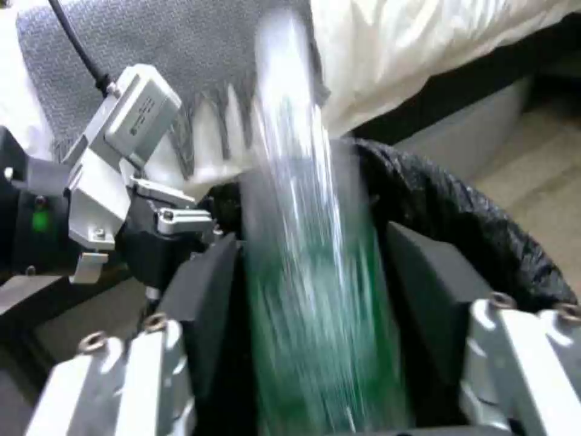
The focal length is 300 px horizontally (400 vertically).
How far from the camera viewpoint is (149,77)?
176 millimetres

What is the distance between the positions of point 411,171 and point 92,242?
196 millimetres

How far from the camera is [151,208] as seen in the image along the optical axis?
0.20 metres

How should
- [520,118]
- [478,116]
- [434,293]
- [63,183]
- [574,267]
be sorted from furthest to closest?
[520,118] → [478,116] → [574,267] → [63,183] → [434,293]

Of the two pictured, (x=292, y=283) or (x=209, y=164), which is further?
(x=209, y=164)

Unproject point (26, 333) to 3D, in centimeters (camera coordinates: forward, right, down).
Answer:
(55.5, -49.3, 16.8)

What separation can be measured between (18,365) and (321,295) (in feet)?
2.39

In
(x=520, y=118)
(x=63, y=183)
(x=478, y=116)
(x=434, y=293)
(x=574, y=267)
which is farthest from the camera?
(x=520, y=118)

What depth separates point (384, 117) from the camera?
0.71 metres

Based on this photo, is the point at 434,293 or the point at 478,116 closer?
the point at 434,293

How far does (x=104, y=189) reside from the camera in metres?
0.17

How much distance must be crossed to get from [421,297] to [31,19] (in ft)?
1.76

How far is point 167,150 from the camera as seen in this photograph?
487 mm

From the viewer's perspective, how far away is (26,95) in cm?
40.5

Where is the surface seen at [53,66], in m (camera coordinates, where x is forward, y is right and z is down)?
(0.411, -0.328, -0.153)

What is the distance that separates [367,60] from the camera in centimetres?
59.0

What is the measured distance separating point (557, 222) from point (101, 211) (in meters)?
0.97

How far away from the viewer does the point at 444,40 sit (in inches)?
25.70

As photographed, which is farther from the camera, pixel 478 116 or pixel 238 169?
pixel 478 116

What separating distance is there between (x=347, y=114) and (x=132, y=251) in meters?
0.52

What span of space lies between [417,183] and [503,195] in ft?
2.82

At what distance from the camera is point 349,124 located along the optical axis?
25.24 inches

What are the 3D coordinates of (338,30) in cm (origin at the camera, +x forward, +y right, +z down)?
(54.5, 8.8, -25.2)
